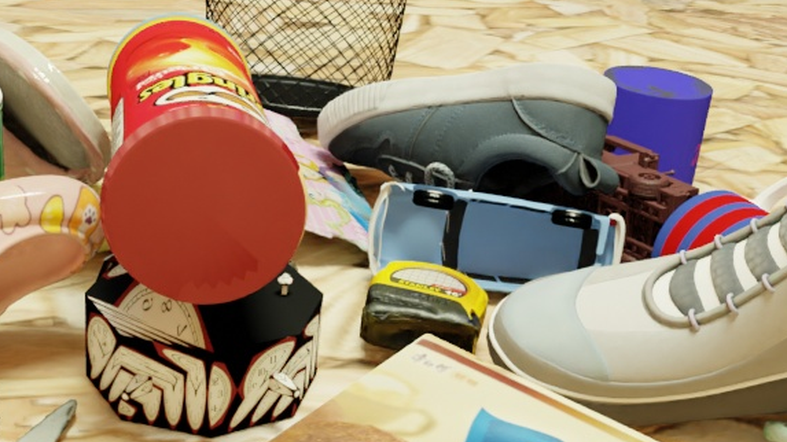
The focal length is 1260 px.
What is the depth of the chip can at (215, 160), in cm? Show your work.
Opposite edges: (203, 19), (203, 304)
Actual size across the view ≈ 14.0 cm
Apparent size = 304 − 19 = 285 px
Depth = focal length × actual size ÷ apparent size = 1260 × 14.0 ÷ 285 = 61.9 cm
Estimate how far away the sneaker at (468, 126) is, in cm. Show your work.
Opposite edges: (316, 137), (617, 175)
Actual size across the view ≈ 19.6 cm
Apparent size = √((617 − 316)² + (175 − 137)²) = 303 px
Depth = focal length × actual size ÷ apparent size = 1260 × 19.6 ÷ 303 = 81.5 cm
